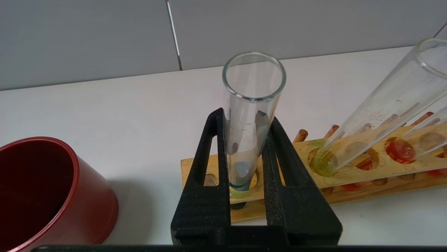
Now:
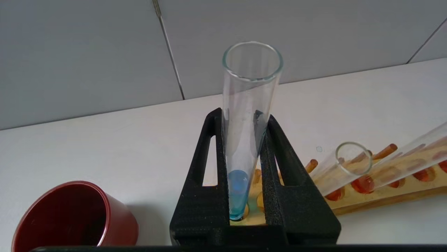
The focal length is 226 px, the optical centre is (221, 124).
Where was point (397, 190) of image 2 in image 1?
[444, 161]
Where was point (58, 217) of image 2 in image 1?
[18, 184]
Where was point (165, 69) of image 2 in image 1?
[161, 29]
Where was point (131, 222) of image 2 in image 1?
[110, 198]
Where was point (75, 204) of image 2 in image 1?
[42, 170]
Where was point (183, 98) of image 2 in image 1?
[181, 68]
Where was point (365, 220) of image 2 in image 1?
[389, 207]
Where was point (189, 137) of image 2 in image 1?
[185, 109]
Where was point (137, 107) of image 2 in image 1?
[129, 77]
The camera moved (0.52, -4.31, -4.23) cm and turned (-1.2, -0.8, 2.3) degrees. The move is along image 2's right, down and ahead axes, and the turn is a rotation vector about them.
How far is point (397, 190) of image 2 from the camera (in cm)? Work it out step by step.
Match in image 1: (444, 161)
Lens distortion: small
With the camera's turn undone = (444, 161) rotated by (1.2, 0.8, -2.3) degrees = (451, 148)
Parallax in x = 451 − 397 = 54 px
Pixels from centre = 451 − 221 = 230 px
Depth = (focal length × move right − pixels from centre × move ahead) / parallax = (226 × 0.52 − 230 × (-4.23)) / 54 = (117.52 − (-972.9)) / 54 = 1090.42 / 54 = 20.2 cm
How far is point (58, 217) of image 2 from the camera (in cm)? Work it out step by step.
Match in image 1: (18, 184)
Lens distortion: small
With the camera's turn undone = (18, 184) rotated by (1.2, 0.8, -2.3) degrees = (27, 186)
Parallax in x = 27 − 58 = -31 px
Pixels from centre = 27 − 221 = -194 px
Depth = (focal length × move right − pixels from centre × move ahead) / parallax = (226 × 0.52 − (-194) × (-4.23)) / (-31) = (117.52 − 820.62) / (-31) = -703.1 / (-31) = 22.7 cm
